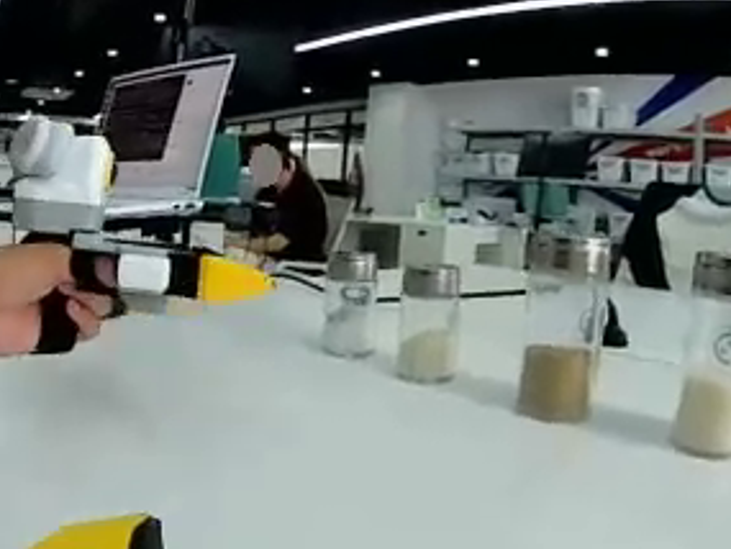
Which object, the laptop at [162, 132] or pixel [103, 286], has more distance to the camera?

the laptop at [162, 132]

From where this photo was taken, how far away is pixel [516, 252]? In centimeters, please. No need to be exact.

426 centimeters

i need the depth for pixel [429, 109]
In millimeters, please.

5762 millimeters

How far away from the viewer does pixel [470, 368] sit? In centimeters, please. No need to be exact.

45 centimeters

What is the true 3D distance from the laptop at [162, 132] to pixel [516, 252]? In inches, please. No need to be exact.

148 inches

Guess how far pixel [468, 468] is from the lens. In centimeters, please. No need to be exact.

27 centimeters

